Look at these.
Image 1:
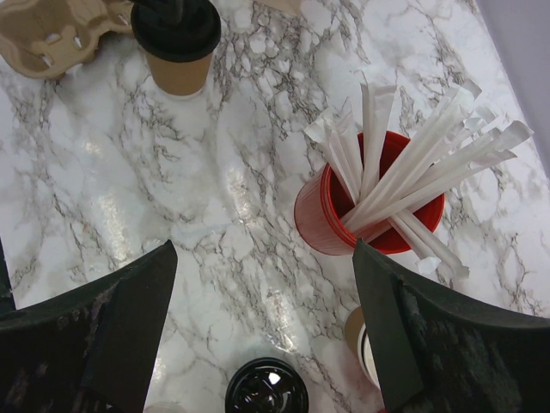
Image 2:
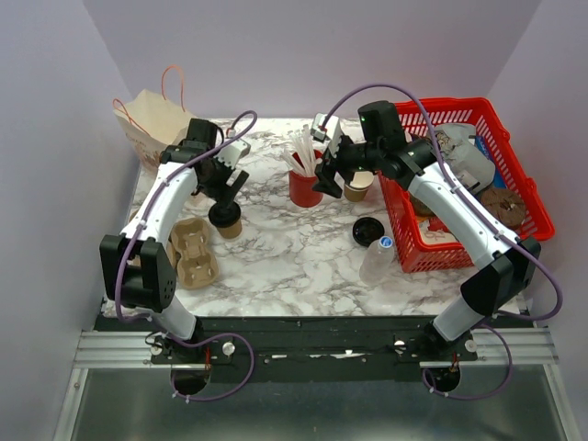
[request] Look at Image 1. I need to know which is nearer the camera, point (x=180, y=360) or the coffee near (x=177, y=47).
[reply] the coffee near (x=177, y=47)
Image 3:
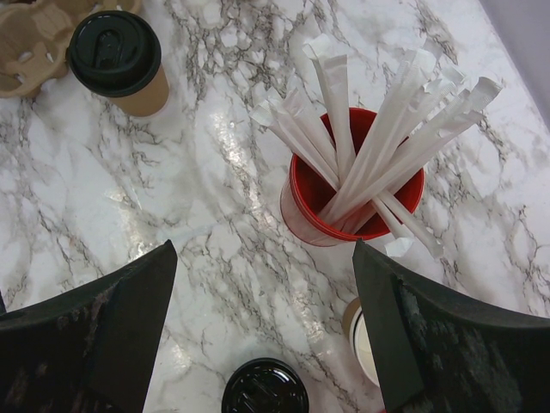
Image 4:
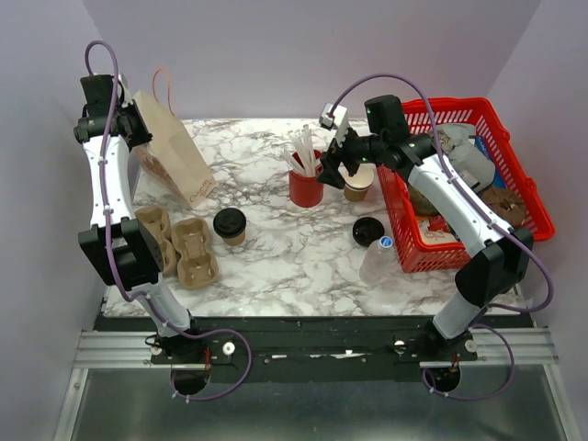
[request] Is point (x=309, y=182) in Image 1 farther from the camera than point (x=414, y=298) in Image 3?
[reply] yes
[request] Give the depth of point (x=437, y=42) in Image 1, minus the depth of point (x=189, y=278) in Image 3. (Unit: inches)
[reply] 3.9 inches
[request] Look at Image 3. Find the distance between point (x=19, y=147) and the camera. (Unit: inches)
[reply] roughly 16.0 inches
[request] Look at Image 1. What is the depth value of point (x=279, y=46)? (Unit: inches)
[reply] roughly 18.1 inches
